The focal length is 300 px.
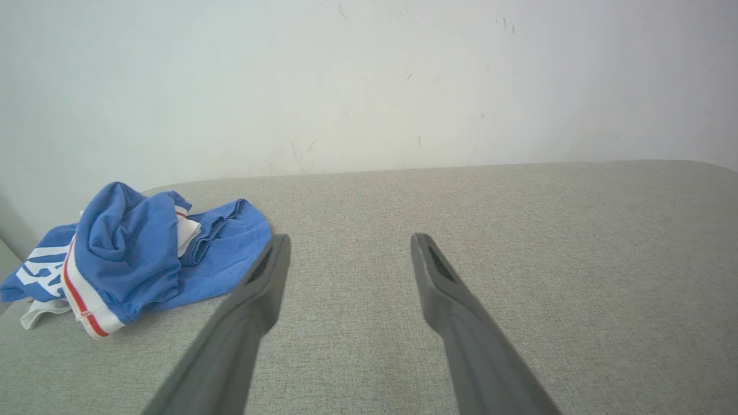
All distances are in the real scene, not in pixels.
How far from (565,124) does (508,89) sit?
161 mm

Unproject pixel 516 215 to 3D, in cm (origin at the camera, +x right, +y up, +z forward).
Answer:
(17.5, -0.9, 36.2)

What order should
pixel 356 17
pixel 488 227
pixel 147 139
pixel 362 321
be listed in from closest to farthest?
1. pixel 362 321
2. pixel 488 227
3. pixel 356 17
4. pixel 147 139

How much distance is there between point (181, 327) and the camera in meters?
0.251

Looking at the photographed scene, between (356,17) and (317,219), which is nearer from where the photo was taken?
(317,219)

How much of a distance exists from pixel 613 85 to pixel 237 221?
2.428 ft

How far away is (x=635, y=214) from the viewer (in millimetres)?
364

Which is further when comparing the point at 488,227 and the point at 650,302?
the point at 488,227

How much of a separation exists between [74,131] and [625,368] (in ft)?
3.025

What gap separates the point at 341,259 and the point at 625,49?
675 mm

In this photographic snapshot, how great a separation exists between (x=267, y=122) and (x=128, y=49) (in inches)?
10.60

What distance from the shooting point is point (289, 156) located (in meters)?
0.645

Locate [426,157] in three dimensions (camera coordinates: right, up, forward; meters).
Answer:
(0.126, 0.111, 0.663)

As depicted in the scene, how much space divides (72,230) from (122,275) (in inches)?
3.81

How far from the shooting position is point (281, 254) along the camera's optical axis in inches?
3.65

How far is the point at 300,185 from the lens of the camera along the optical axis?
46.3cm

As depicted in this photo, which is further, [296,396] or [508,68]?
[508,68]

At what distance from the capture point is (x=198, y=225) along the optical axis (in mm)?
316

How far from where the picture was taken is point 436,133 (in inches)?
24.95

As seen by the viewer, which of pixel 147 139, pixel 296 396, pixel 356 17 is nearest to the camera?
pixel 296 396

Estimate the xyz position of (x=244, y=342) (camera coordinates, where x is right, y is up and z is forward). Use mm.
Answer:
(-28, -30, 67)

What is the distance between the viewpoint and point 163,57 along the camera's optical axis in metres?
0.516

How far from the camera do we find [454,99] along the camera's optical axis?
59.4 cm
